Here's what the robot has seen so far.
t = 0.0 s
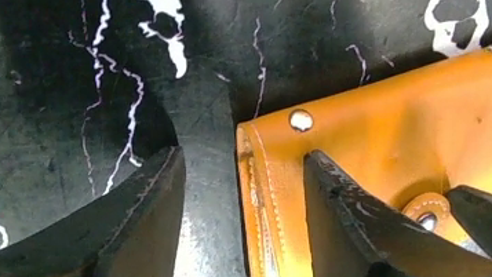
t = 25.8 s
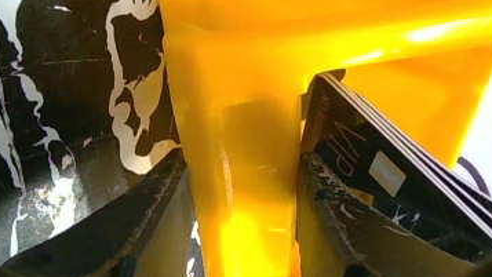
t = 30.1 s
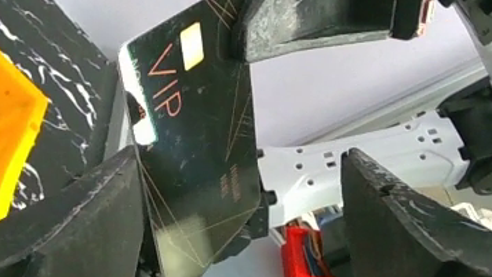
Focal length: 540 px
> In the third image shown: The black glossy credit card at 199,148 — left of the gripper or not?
yes
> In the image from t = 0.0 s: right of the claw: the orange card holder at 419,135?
yes
